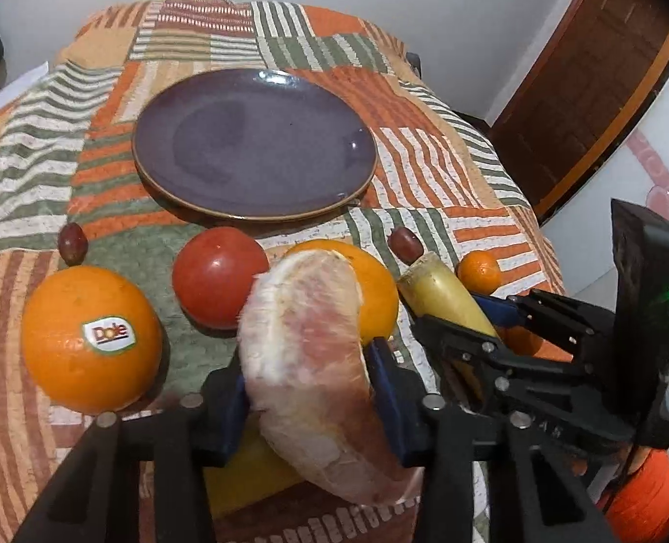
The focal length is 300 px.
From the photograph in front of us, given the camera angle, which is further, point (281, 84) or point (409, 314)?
point (281, 84)

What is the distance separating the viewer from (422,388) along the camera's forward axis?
87mm

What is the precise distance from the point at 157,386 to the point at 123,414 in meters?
0.024

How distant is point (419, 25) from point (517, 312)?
5.412 feet

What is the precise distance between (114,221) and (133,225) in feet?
0.048

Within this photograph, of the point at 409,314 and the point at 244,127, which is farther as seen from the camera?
the point at 244,127

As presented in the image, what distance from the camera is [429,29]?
3.748 feet

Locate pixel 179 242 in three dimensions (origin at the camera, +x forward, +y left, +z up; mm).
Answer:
(156, 89, 17)

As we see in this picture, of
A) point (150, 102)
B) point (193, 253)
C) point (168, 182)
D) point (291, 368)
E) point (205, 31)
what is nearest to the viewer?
point (291, 368)

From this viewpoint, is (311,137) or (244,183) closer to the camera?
(244,183)

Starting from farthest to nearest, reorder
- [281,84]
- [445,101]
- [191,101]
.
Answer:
[445,101] > [281,84] > [191,101]

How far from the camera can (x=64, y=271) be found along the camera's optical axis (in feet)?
0.284

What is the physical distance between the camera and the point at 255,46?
363 mm

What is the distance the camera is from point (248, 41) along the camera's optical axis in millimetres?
364

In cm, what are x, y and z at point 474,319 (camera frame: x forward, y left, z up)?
(16.5, -8.5, -2.9)

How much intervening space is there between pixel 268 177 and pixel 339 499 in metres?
0.200

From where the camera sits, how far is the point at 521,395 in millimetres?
101

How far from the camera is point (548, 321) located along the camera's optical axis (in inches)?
6.06

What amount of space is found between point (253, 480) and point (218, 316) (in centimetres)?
7.0

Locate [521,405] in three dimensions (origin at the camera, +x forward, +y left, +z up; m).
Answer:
(0.097, -0.079, -0.056)

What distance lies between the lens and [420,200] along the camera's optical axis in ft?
0.845

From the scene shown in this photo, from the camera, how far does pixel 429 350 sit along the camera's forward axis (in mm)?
170

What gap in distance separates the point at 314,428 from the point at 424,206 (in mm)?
220
